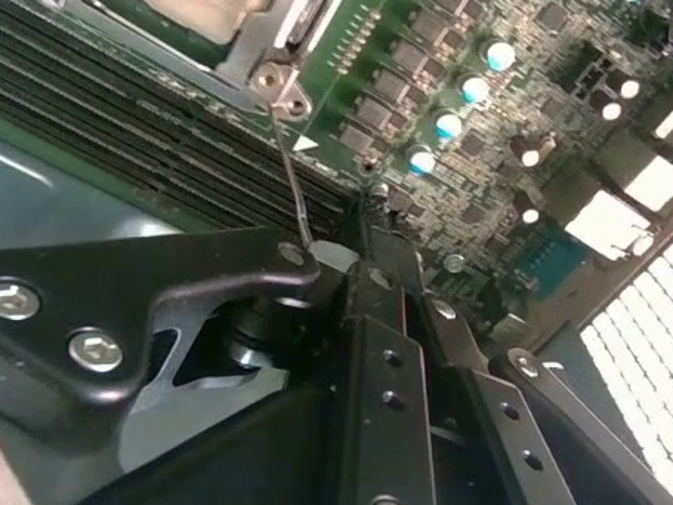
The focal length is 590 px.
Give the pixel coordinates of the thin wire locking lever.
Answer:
(295,184)

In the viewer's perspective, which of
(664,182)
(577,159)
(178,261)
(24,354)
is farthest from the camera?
(577,159)

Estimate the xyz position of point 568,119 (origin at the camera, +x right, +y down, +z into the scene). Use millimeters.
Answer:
(78, -45, 198)

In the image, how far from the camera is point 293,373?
0.112m

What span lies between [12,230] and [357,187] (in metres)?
0.119

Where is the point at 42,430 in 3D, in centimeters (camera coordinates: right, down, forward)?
(-3.4, 2.0, 6.6)

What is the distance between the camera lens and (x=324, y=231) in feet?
0.716

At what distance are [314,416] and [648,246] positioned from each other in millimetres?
150

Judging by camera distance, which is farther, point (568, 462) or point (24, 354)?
point (568, 462)

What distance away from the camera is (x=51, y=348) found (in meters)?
0.066

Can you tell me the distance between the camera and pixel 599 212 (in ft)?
0.604

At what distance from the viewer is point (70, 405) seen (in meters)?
0.064

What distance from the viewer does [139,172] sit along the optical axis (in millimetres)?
207

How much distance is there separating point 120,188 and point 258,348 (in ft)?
0.419

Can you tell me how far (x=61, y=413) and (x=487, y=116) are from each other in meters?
0.169

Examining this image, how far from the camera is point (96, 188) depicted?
0.694ft

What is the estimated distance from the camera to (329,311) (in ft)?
0.371

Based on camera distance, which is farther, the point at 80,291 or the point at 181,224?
the point at 181,224
